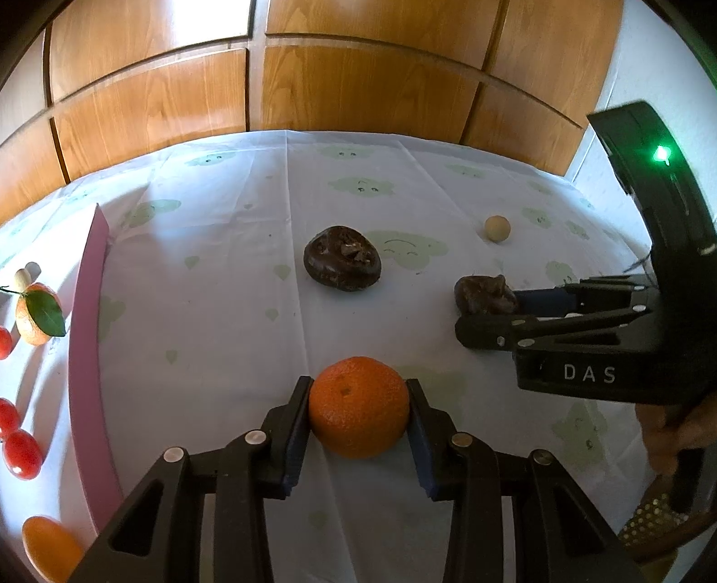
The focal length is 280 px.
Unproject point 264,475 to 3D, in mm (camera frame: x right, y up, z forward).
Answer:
(-27, -51, 62)

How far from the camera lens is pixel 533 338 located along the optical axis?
94 mm

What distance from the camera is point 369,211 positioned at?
23.6 cm

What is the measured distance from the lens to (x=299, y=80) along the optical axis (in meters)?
0.323

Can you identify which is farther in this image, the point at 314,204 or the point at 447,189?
the point at 447,189

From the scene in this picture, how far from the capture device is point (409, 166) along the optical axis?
0.323 meters

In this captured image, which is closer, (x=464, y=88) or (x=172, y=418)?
(x=172, y=418)

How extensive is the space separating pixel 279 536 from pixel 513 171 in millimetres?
584

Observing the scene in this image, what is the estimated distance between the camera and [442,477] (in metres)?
0.062

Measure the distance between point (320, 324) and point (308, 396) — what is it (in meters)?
0.052

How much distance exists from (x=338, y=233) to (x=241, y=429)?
12.0cm

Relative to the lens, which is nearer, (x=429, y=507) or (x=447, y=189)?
(x=429, y=507)

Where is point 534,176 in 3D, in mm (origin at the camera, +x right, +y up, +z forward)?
(364, 248, 462)

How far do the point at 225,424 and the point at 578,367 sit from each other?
140 millimetres

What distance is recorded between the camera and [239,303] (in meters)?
0.148

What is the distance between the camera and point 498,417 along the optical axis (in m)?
0.125

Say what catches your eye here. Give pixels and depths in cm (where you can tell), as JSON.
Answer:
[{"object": "green leaf", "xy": [48, 314]}, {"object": "round orange mandarin", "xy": [358, 406], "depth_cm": 8.7}]

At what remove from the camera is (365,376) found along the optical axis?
95mm
